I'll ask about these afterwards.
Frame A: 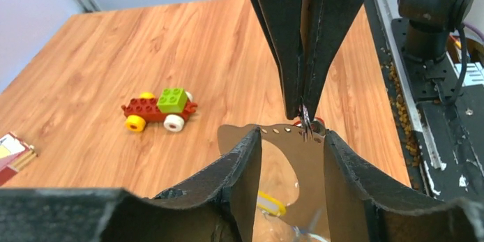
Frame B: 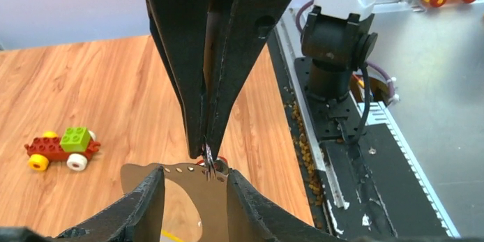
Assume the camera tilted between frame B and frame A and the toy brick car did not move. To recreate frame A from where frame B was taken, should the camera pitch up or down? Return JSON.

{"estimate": "down"}

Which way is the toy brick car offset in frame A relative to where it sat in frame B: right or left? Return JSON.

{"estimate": "right"}

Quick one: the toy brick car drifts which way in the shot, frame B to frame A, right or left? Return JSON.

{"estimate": "right"}

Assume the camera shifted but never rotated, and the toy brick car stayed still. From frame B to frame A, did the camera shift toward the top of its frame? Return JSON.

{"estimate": "no"}

